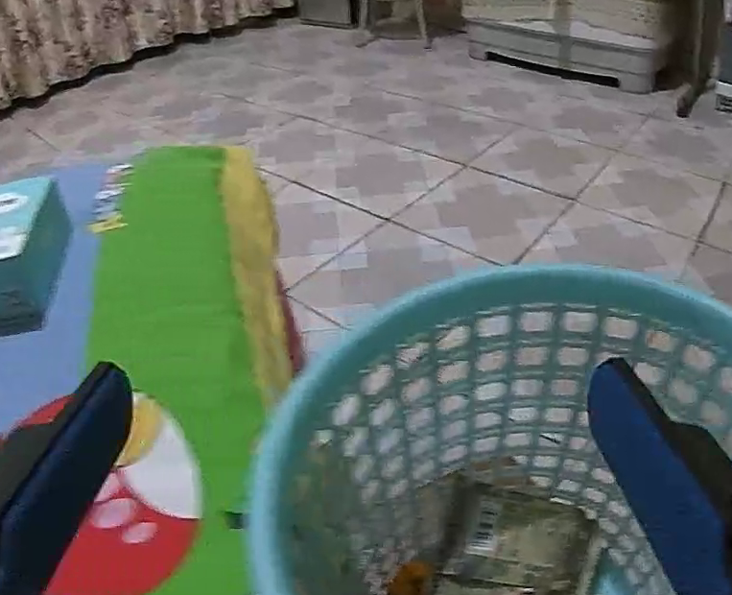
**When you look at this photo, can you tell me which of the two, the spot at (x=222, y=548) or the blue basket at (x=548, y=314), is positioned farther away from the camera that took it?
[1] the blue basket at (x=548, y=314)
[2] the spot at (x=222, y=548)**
1

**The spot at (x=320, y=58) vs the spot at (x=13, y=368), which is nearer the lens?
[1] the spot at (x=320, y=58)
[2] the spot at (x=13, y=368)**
2

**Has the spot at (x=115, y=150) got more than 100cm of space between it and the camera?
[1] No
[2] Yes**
2

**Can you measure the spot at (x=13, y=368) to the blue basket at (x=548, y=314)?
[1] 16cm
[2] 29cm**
2

